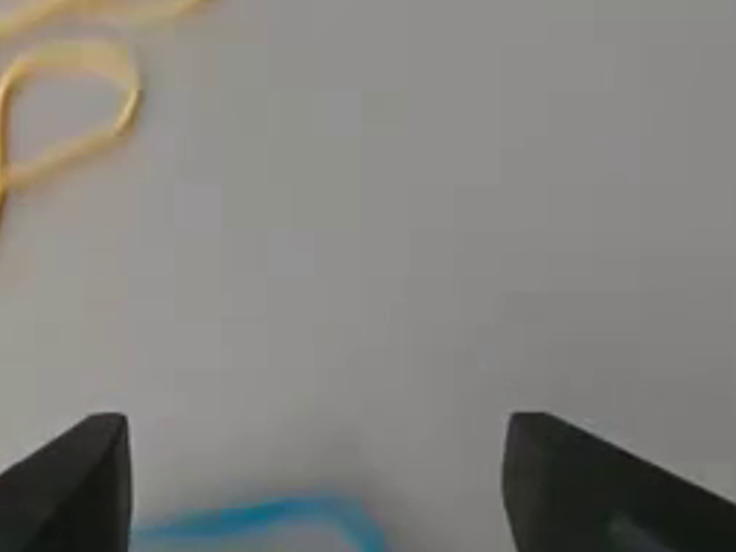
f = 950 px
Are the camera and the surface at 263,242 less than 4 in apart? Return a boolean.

False

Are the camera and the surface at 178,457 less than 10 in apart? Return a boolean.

True

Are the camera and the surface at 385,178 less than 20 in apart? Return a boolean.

True

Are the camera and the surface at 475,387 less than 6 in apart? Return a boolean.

False

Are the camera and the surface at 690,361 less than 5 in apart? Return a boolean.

False

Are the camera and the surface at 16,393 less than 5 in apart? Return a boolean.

False

